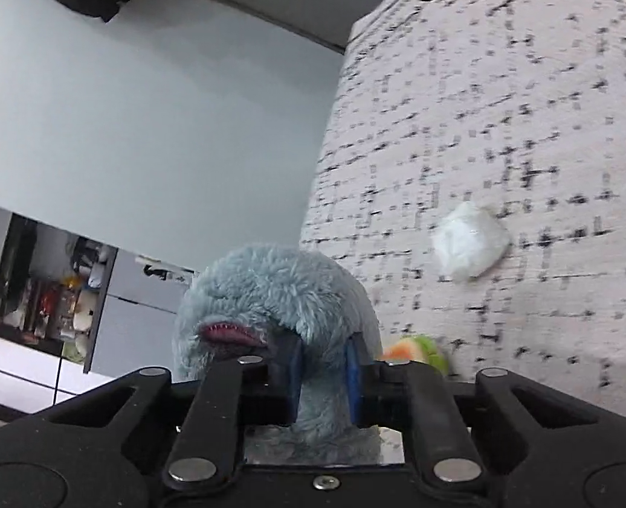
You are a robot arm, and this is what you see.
In this image, is the spot at pixel <607, 58> over 33 centimetres away from the camera?

no

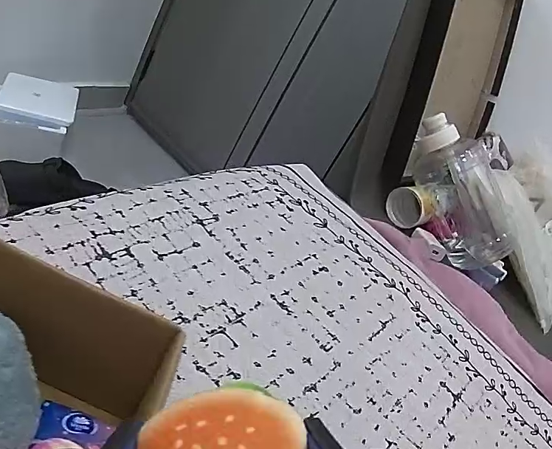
In this image, is the spot at pixel <318, 392> over 85 centimetres away from the camera?

no

